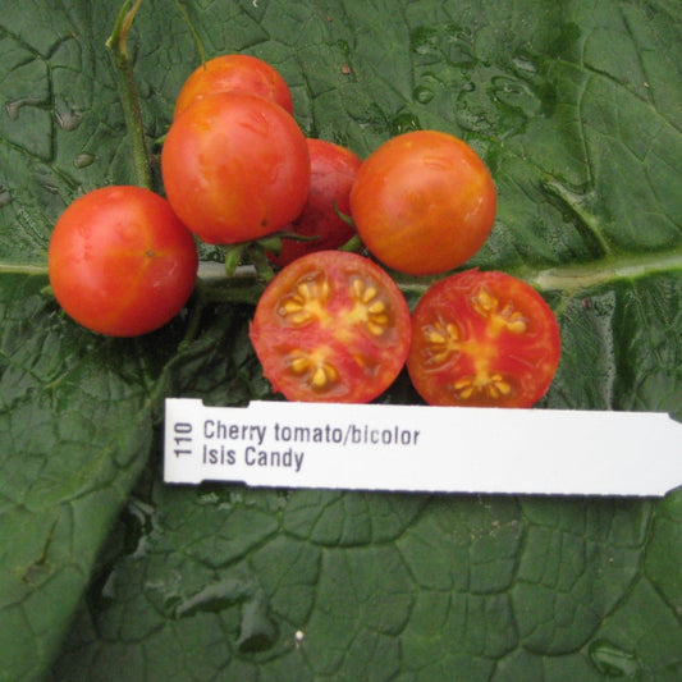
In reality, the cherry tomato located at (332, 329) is 1.1 inches wide.
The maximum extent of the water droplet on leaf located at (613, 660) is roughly 0.4 inches.
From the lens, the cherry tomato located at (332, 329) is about 7.7 inches away.
